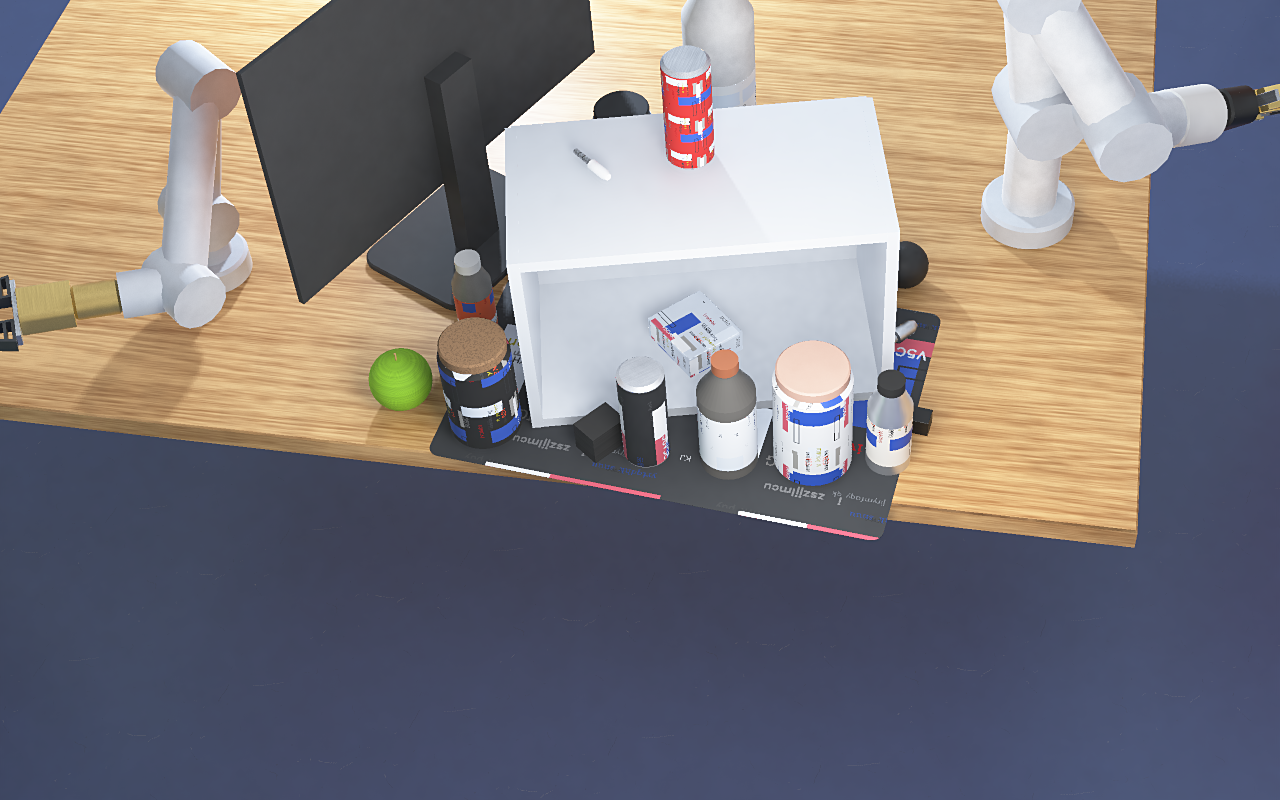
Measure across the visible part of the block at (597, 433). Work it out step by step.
Actual span: about 5.6 cm
Edges: (578, 447), (619, 419)
Apparent span = sqrt((619 - 578)^2 + (447 - 419)^2) = 50 px
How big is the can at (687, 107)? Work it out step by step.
Actual span: about 13.9 cm
Edges: (684, 45), (690, 169)
Apparent span = sqrt((690 - 684)^2 + (169 - 45)^2) = 124 px
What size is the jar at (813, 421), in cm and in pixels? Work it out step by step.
Actual span: about 16.6 cm
Edges: (813, 340), (813, 485)
Apparent span = 485 - 340 = 145 px
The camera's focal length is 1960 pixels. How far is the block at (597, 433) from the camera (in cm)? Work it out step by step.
Distance from the camera = focal length * actual span / apparent span = 1960 * 5.6 / 50 = 219.5 cm
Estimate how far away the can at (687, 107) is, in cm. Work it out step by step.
Distance from the camera = focal length * actual span / apparent span = 1960 * 13.9 / 124 = 219.7 cm
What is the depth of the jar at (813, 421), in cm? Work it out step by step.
Distance from the camera = focal length * actual span / apparent span = 1960 * 16.6 / 145 = 224.4 cm
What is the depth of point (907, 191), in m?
2.47
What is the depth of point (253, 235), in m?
2.49
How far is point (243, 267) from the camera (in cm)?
242.0
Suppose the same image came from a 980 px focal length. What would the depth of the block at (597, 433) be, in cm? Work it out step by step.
Distance from the camera = focal length * actual span / apparent span = 980 * 5.6 / 50 = 109.8 cm
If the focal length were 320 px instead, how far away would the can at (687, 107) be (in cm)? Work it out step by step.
Distance from the camera = focal length * actual span / apparent span = 320 * 13.9 / 124 = 35.9 cm
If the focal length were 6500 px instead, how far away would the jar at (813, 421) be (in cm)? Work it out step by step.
Distance from the camera = focal length * actual span / apparent span = 6500 * 16.6 / 145 = 744.1 cm
